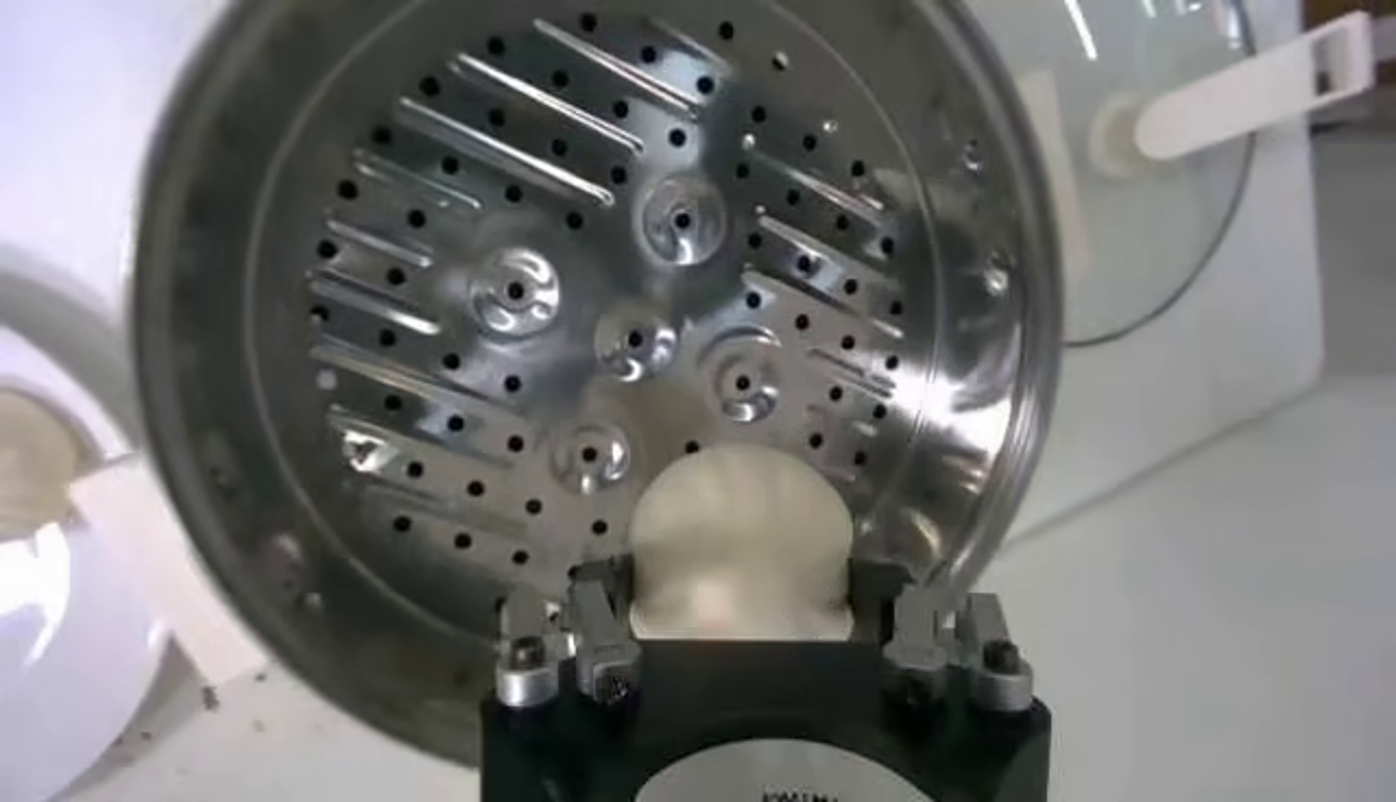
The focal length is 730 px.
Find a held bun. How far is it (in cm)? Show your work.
Location: (733, 545)
Opposite edges: (631, 540), (851, 540)
Span in the image = 851 - 631 = 220 px
Physical span: about 7.3 cm
Depth = focal length * physical span / span in the image = 730 * 7.3 / 220 = 24.2 cm
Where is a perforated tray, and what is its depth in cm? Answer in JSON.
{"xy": [592, 327], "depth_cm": 29.0}
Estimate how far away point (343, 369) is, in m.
0.270
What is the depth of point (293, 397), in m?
0.265
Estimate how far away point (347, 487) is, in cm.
27.9
